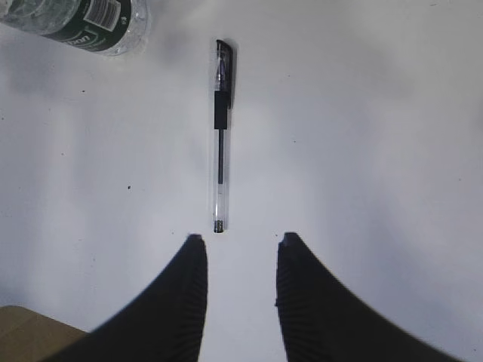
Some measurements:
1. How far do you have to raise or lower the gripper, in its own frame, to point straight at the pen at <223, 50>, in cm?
up 3.6
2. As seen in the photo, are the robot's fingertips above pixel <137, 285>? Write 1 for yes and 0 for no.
1
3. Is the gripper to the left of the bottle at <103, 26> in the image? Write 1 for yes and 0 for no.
0
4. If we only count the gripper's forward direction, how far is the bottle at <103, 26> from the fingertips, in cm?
18.3
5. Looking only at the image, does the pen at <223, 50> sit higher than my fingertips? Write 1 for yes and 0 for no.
1
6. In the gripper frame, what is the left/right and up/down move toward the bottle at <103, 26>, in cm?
left 9.2, then up 5.4
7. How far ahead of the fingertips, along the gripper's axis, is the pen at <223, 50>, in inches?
7.8
